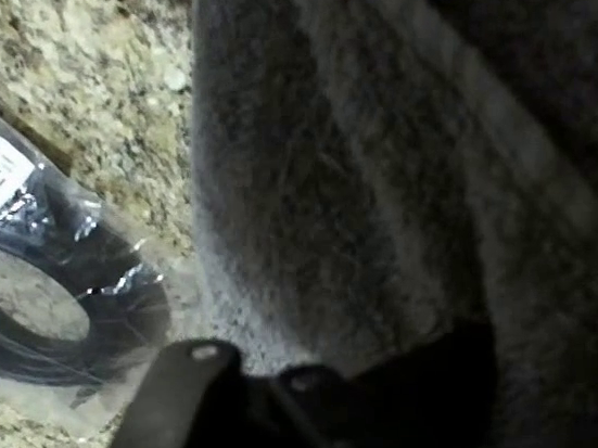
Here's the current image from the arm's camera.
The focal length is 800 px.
(1) Which sits closer to the camera, the surface at (21, 397) or the surface at (106, 234), in this frame?
Solution: The surface at (106, 234).
(2) Let me know the depth of the surface at (97, 362).
Solution: 0.441 meters.
(3) how much behind the surface at (165, 419) is the surface at (86, 68)
Solution: 0.226 meters.
(4) Can you tell me which is farther away, the surface at (48, 38) or the surface at (360, 443)?
Solution: The surface at (48, 38).
(5) What is the distance between the surface at (97, 362) and the surface at (165, 419), measured point to point?
Solution: 0.346 meters.
